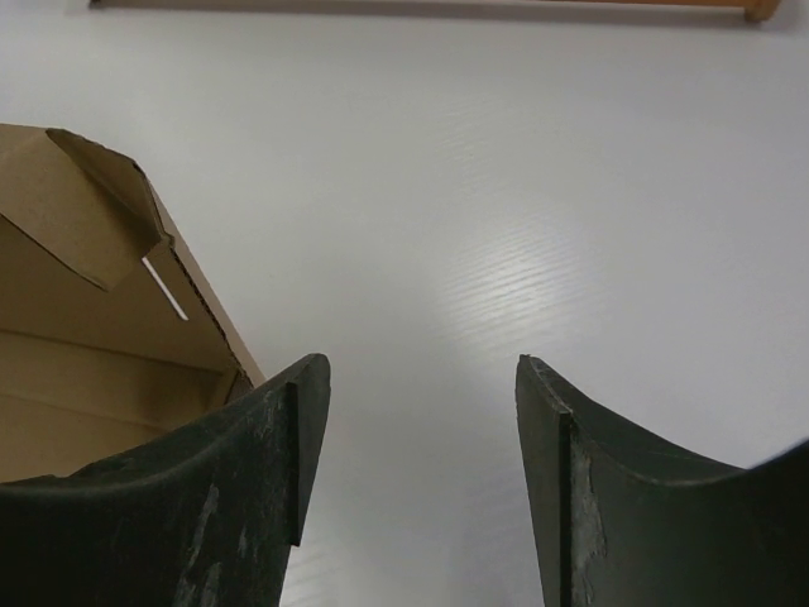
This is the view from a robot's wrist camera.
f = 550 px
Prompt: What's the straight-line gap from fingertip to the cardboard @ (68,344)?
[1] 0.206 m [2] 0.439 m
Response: [1]

